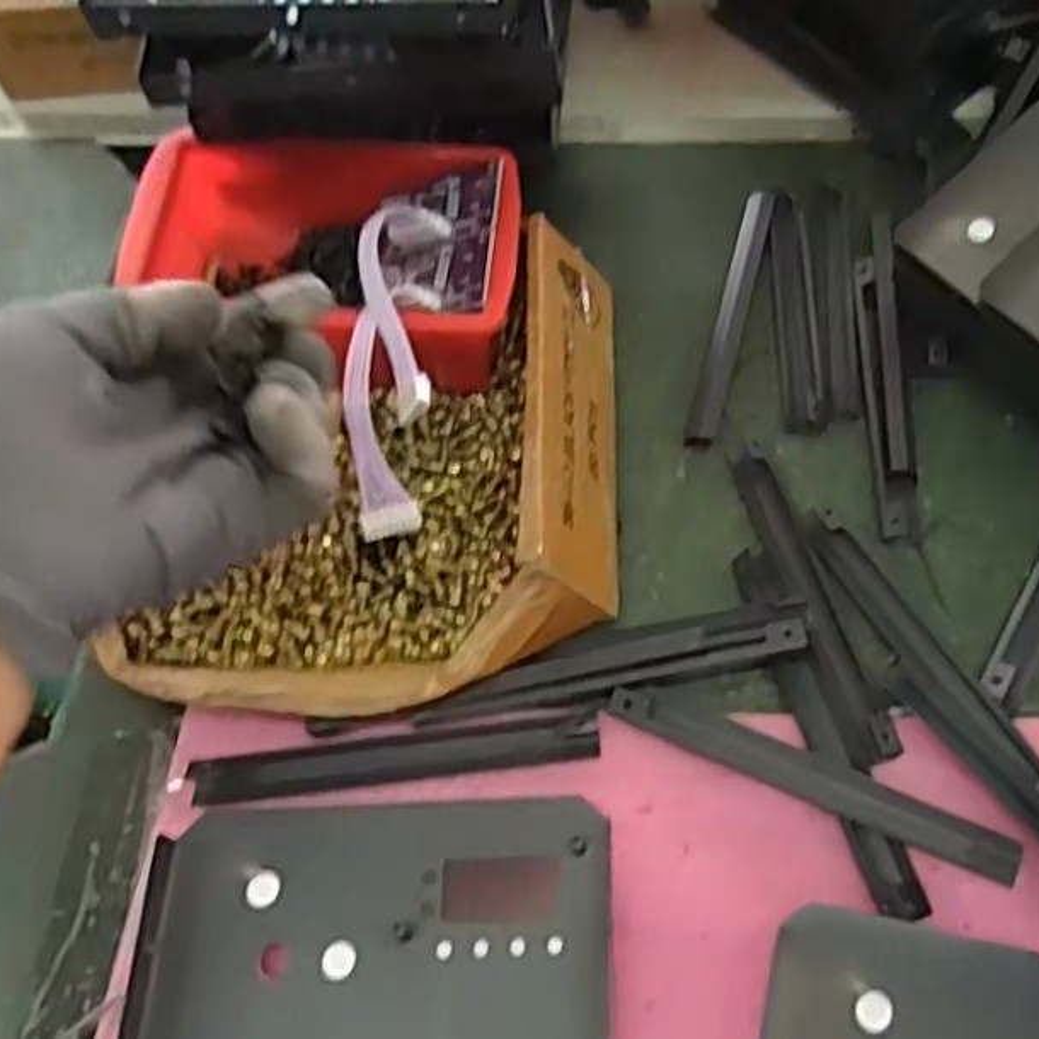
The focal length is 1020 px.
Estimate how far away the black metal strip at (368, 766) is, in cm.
37.4
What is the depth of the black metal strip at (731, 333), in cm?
47.5
